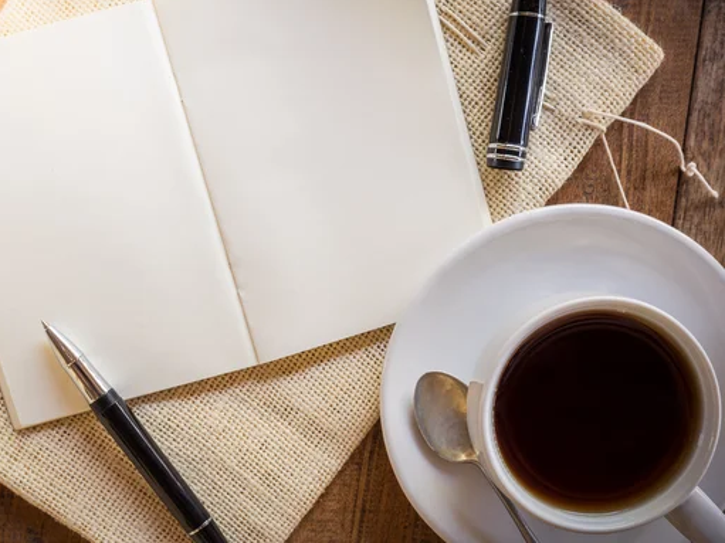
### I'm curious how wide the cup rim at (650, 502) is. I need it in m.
around 0.077 m

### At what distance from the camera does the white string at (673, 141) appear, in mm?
around 490 mm

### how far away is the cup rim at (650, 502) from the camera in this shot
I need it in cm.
around 41.7 cm

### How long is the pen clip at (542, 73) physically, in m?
around 0.040 m

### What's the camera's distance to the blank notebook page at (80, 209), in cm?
around 48.1 cm

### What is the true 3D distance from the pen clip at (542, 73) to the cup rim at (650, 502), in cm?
around 16.3 cm

